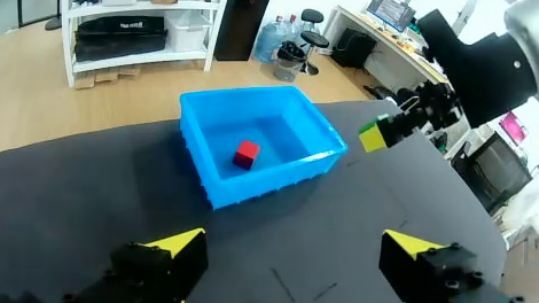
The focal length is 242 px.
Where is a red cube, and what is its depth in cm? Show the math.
Location: (245, 153)
Edge pixels: (239, 167), (252, 142)
Size in pixels = √((252 - 239)² + (167 - 142)²) = 28 px
Real size ≈ 4.2 cm
Depth = focal length · real size / size in pixels = 242 · 4.2 / 28 = 36.3 cm
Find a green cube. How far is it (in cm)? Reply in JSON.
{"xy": [374, 136], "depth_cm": 21.8}
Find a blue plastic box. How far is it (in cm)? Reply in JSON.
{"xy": [259, 188], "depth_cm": 32.5}
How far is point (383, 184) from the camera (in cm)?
47.3
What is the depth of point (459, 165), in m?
1.442
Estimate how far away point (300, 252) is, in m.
0.304
